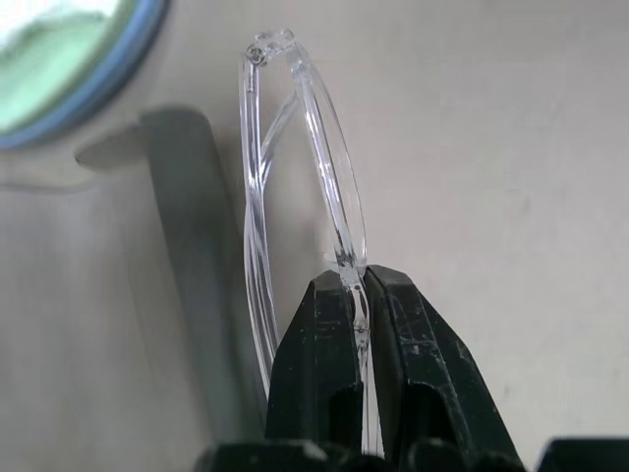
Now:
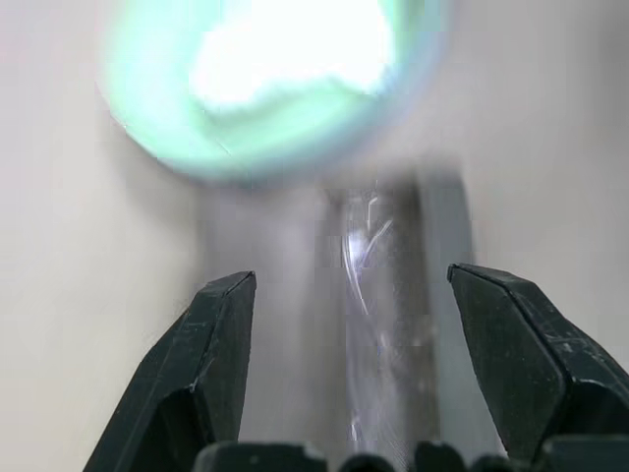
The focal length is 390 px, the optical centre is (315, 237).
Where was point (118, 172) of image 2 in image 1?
out of view
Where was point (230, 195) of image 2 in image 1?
[25, 159]
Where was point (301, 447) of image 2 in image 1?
on the gripper
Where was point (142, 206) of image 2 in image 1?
out of view
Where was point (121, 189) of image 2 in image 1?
out of view
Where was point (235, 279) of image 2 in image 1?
on the gripper
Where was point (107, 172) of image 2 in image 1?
out of view
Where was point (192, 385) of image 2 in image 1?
on the gripper
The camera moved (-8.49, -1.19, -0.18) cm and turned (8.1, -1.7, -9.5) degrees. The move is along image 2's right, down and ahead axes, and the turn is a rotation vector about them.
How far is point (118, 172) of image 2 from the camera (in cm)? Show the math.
Match in image 1: out of view, so can't triangulate
Depth by eye ≈ 22.0 cm
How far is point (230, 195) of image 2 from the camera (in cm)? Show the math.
Match in image 1: (25, 159)
Lens distortion: small
With the camera's turn undone = (25, 159) rotated by (-8.1, 1.7, 9.5) degrees = (61, 172)
Disparity in x = 61 − 230 = -169 px
Pixels from centre = 61 − 315 = -254 px
Depth = (focal length × move right − pixels from centre × move ahead) / disparity = (390 × (-8.49) − (-254) × (-0.18)) / (-169) = (-3311.1 − 45.72) / (-169) = -3356.82 / (-169) = 19.9 cm
